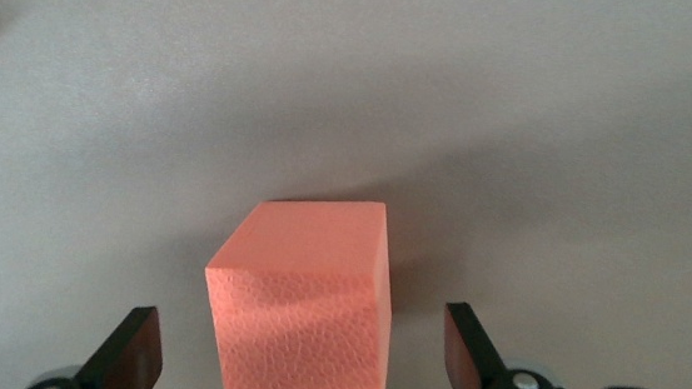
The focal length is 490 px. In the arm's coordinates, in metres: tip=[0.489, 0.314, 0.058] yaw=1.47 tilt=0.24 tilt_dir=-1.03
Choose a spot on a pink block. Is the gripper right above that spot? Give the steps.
Pink block: at (298, 282)
Where the gripper would land: (306, 305)
Offset right in the picture: about -0.003 m
Offset up in the picture: about 0.009 m
Picture right, in the arm's axes = (cos(yaw), sin(yaw)) = (cos(1.47), sin(1.47)) = (0.101, 0.995)
Picture up, in the arm's axes = (-sin(yaw), cos(yaw)) = (-0.995, 0.101)
Move = offset right * picture right + offset up * picture up = -0.003 * (0.101, 0.995) + 0.009 * (-0.995, 0.101) = (-0.009, -0.002) m
Target = tip + move = (0.489, 0.314) + (-0.009, -0.002) = (0.480, 0.312) m
Length of the move = sqrt((-0.009)^2 + (-0.002)^2) = 0.009 m
Lined up (within 0.02 m)? 0.009 < 0.02, so yes
